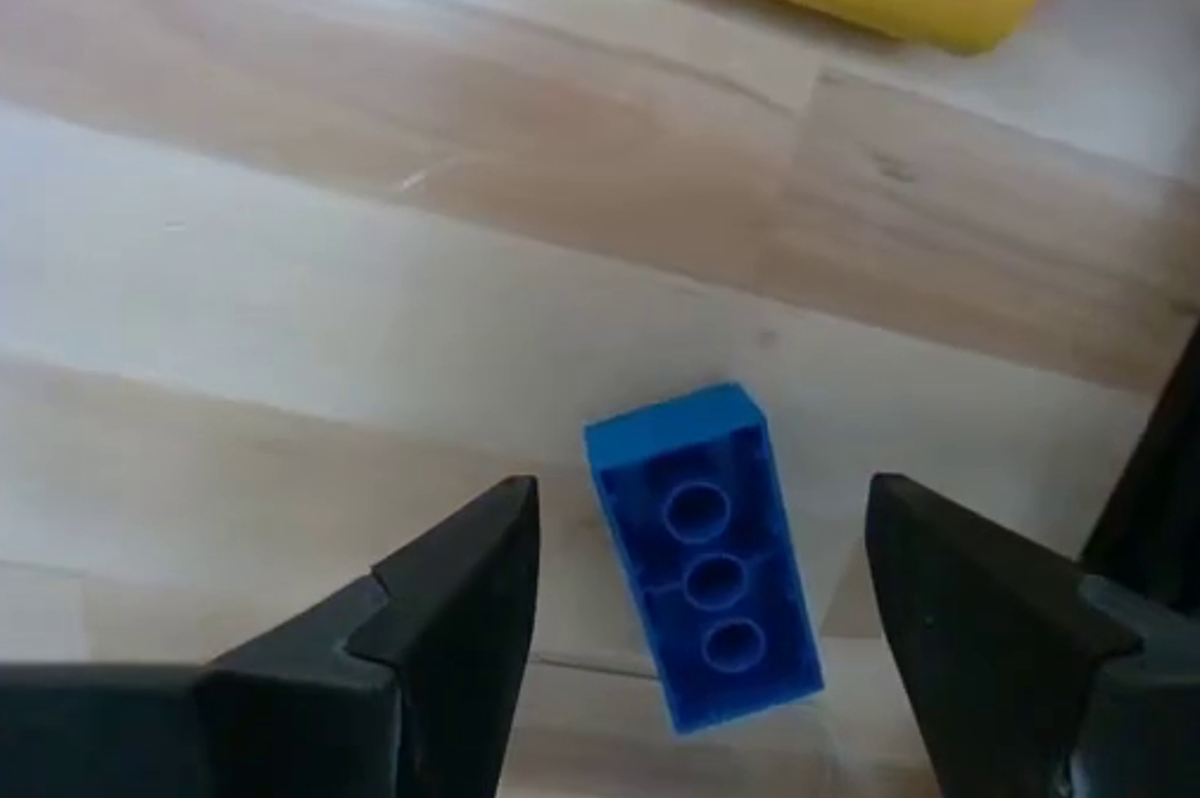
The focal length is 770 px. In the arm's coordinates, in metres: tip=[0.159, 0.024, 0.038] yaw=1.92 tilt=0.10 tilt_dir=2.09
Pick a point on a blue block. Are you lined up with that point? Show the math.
Blue block: at (680, 457)
Going straight down, the gripper lands at: (664, 416)
Gap right in the image ≈ 0.002 m
Gap up in the image ≈ -0.005 m
Image right, in the arm's axes = (cos(yaw), sin(yaw)) = (cos(1.92), sin(1.92)) = (-0.342, 0.940)
Image up, in the arm's axes = (-sin(yaw), cos(yaw)) = (-0.940, -0.342)
Move = gap right · image right + gap up · image up = 0.002 · (-0.342, 0.940) + (-0.005) · (-0.940, -0.342) = (0.004, 0.004) m
Target = tip + move = (0.159, 0.024) + (0.004, 0.004) = (0.163, 0.028) m
Distance to move = √(0.004² + 0.004²) = 0.006 m
Lined up (within 0.02 m)? 0.006 < 0.02, so yes
